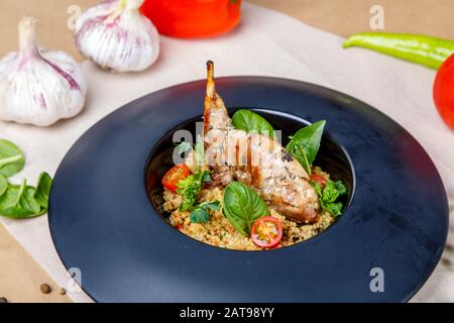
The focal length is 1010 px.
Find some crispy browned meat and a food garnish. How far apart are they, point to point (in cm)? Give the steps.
Crispy browned meat: at (254, 160), depth ≈ 73.2 cm
Food garnish: at (243, 207), depth ≈ 70.8 cm
Gap across the image ≈ 3.3 cm
Depth gap = 73.2 - 70.8 = 2.4 cm
Straight-line distance = √(gap across the image² + depth gap²) = √(3.3² + 2.4²) = 4.1 cm
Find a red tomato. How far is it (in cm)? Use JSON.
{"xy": [266, 232], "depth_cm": 71.5}
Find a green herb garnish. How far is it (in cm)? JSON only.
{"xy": [307, 144], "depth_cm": 75.8}
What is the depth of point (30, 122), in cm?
86.1
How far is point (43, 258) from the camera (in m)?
0.761
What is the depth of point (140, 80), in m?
0.942
